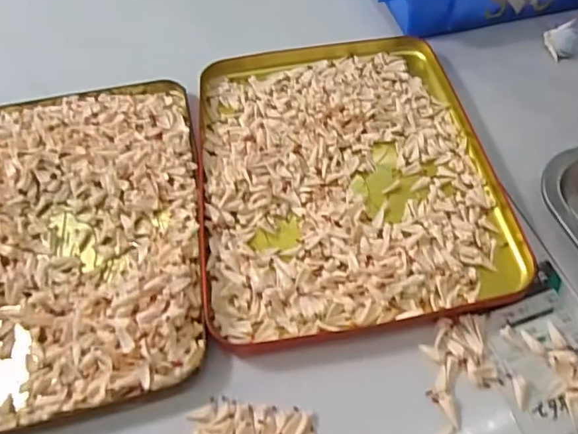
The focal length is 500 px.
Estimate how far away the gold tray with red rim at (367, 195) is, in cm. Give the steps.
Endpoints: (201, 265), (537, 265)
True size ≈ 24.7 cm
Apparent size = 537 − 201 = 336 px
Distance from the camera = focal length × true size / apparent size = 500 × 24.7 / 336 = 36.8 cm
